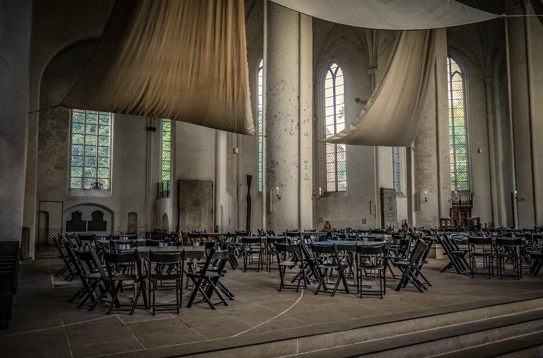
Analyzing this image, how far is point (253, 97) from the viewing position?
21453 millimetres

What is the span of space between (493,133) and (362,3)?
1990 cm

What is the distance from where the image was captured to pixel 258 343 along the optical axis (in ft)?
12.1

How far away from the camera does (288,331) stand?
414cm

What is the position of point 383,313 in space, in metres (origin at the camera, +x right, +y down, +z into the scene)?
(1.29, 1.55, 4.90)

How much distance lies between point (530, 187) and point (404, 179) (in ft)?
23.2

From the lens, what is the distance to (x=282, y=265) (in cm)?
659

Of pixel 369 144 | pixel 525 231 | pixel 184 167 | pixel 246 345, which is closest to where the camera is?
pixel 246 345

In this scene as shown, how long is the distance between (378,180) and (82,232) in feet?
45.7

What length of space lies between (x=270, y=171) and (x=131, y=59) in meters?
7.98

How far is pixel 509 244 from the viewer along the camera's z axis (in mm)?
7551

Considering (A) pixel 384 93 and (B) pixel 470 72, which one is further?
(B) pixel 470 72

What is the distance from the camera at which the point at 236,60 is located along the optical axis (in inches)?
294

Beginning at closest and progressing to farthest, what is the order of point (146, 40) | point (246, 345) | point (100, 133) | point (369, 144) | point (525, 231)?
point (246, 345) → point (146, 40) → point (369, 144) → point (525, 231) → point (100, 133)

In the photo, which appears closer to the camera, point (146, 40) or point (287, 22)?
point (146, 40)

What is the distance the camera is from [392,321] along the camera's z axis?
441 centimetres

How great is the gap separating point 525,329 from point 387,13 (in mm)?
5442

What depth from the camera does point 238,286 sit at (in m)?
7.02

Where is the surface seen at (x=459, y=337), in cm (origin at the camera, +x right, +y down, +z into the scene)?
(193, 163, 436)

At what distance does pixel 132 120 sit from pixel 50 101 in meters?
3.78

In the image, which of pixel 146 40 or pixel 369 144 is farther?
pixel 369 144

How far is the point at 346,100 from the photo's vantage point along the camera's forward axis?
21.5 metres

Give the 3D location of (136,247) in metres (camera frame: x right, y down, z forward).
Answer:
(-1.90, 0.97, 5.97)
